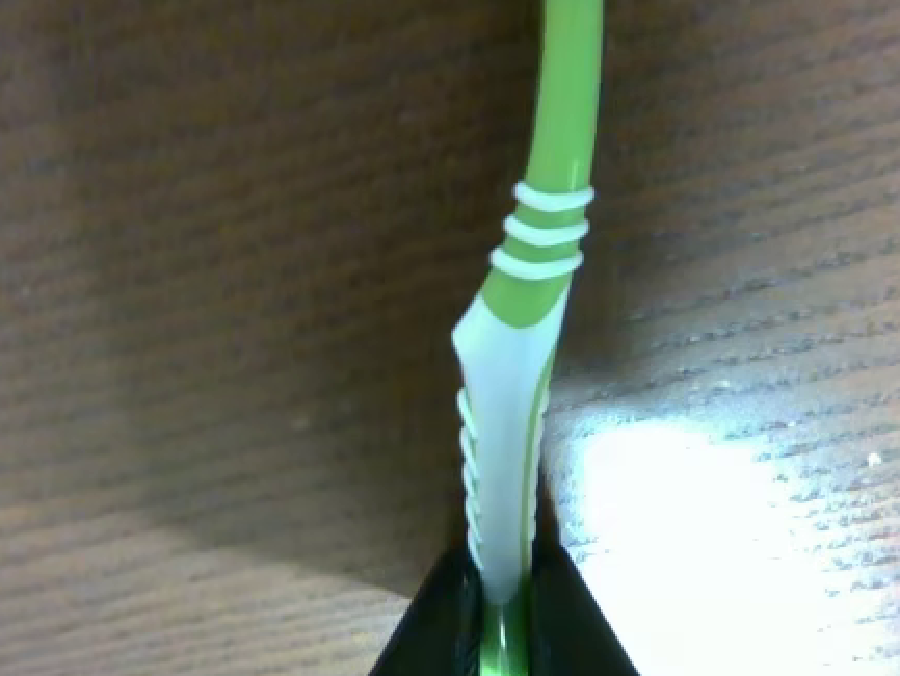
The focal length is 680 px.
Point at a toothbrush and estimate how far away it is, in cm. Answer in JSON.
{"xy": [506, 333], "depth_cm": 7.5}
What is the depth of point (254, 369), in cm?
8.3
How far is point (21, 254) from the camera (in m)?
0.077
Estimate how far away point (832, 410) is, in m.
0.085
